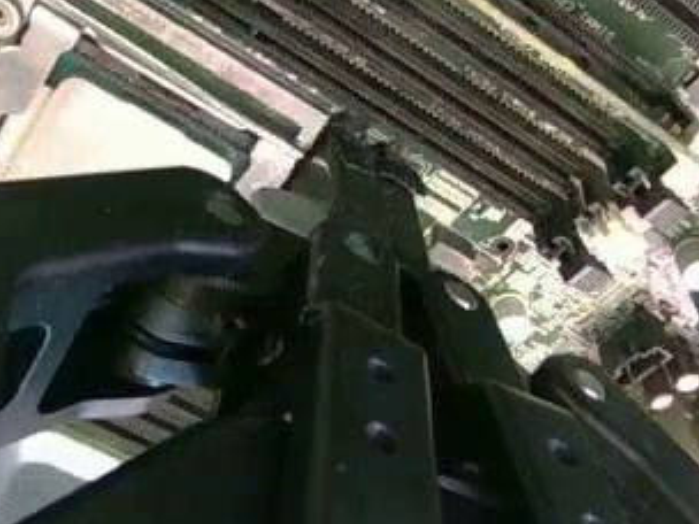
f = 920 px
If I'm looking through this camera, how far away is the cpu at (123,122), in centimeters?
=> It's roughly 17.5cm from the lens.
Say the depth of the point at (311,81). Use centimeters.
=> About 17.5cm.
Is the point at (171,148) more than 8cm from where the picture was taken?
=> Yes.
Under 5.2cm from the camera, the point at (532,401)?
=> No.
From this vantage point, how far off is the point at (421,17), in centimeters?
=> Approximately 16.5cm.
